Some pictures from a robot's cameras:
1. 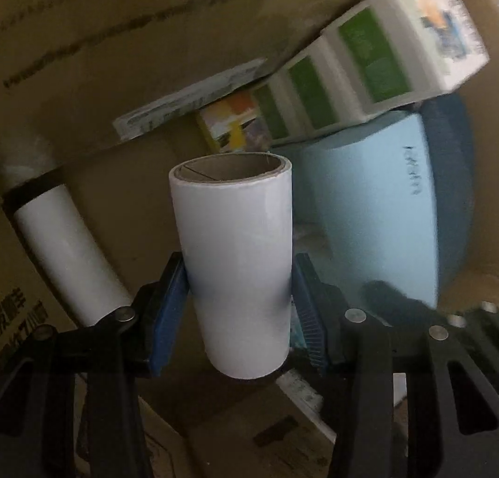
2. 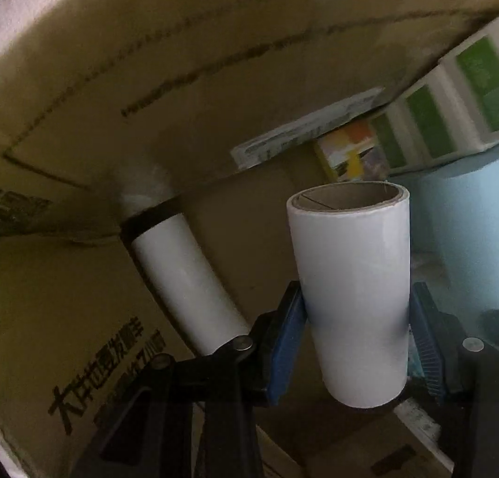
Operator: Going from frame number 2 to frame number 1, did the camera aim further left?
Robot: No
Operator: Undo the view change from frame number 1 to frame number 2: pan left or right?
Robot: Right
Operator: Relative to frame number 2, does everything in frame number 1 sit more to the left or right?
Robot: Left
